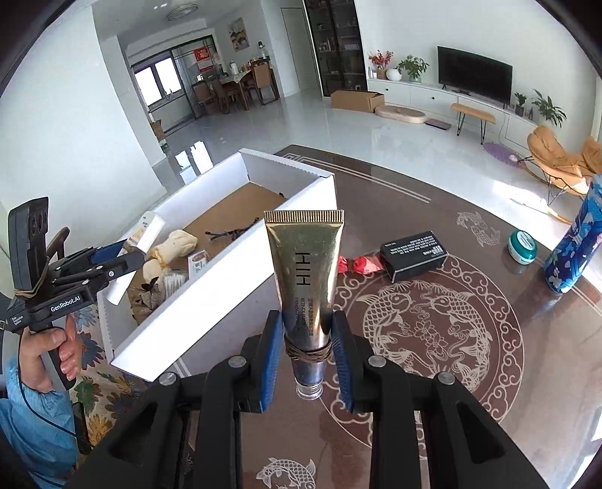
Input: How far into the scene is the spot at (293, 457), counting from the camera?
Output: 8.5 inches.
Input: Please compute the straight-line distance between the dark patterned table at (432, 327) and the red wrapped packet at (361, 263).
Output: 5.9 inches.
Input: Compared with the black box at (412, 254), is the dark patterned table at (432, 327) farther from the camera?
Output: No.
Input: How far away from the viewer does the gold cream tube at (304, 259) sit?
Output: 3.6 inches.
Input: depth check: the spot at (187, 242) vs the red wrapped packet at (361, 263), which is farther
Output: The spot at (187, 242).
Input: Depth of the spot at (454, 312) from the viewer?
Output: 11.7 inches.
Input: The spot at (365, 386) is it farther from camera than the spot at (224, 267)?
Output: No.
